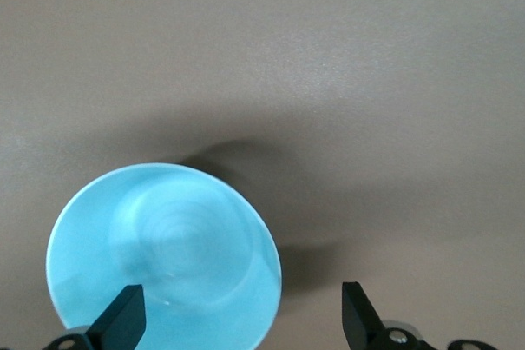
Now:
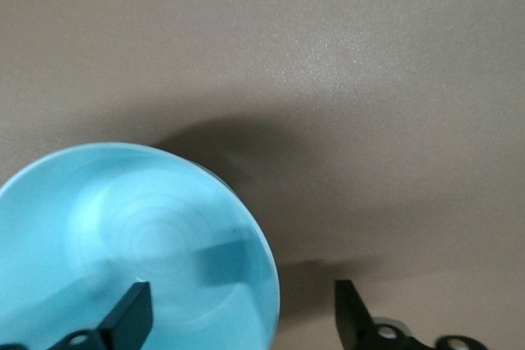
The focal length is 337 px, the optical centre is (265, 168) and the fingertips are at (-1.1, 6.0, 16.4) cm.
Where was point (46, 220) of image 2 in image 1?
[97, 221]
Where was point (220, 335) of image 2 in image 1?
[232, 315]
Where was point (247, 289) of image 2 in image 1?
[255, 276]
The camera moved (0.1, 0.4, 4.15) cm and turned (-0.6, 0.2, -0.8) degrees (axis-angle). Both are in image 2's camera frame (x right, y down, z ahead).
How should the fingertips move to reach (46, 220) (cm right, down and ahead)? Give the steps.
Same point in image 1: (97, 221)
Lens distortion: small
Corrected for the turn = (97, 221) rotated by (0.6, -0.2, 0.8) degrees = (95, 215)
Parallax in x = 95 - 46 = 49 px
Pixels from centre = 95 - 265 = -170 px
Depth = (focal length × move right - pixels from centre × move ahead) / parallax = (337 × 0.1 - (-170) × 4.15) / 49 = (33.7 - (-705.5)) / 49 = 739.2 / 49 = 15.1 cm
Right of the camera ≈ -10.0 cm
Down from the camera ≈ 2.3 cm
Offset = (right, down, depth) - fingertips = (-10.0, 2.3, 15.1) - (-1.1, 6.0, 16.4) = (-8.9, -3.7, -1.3) cm
Between the fingers? no
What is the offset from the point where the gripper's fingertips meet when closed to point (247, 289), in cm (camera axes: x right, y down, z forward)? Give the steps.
Same point in image 1: (255, 276)
Lens distortion: small
Corrected for the turn = (255, 276) rotated by (0.6, -0.2, 0.8) degrees = (252, 272)
Parallax in y = 272 - 289 = -17 px
Pixels from centre = 272 - 168 = 104 px
Depth = (focal length × move down - pixels from centre × move ahead) / parallax = (337 × 0.4 - 104 × 4.15) / (-17) = (134.8 - 431.6) / (-17) = -296.8 / (-17) = 17.5 cm
Right of the camera = (x - centre x) × depth / focal length = (247 - 265) × 17.5 / 337 = -0.9 cm
Down from the camera = (y - centre y) × depth / focal length = (289 - 168) × 17.5 / 337 = 6.3 cm
Offset = (right, down, depth) - fingertips = (-0.9, 6.3, 17.5) - (-1.1, 6.0, 16.4) = (0.2, 0.3, 1.1) cm
Between the fingers? maybe
